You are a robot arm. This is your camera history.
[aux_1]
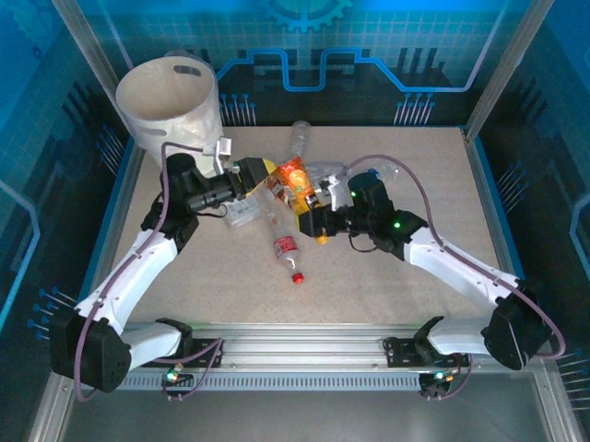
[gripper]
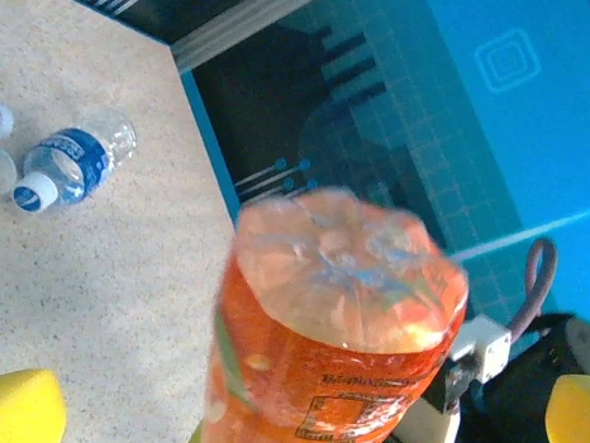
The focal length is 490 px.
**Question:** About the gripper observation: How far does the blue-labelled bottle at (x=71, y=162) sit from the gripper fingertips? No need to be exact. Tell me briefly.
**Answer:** Measured at the fingertips, my distance to the blue-labelled bottle at (x=71, y=162) is 0.41 meters.

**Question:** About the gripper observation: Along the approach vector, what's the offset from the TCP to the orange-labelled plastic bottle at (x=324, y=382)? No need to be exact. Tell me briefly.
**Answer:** The approach-axis offset between the TCP and the orange-labelled plastic bottle at (x=324, y=382) is 0.01 meters.

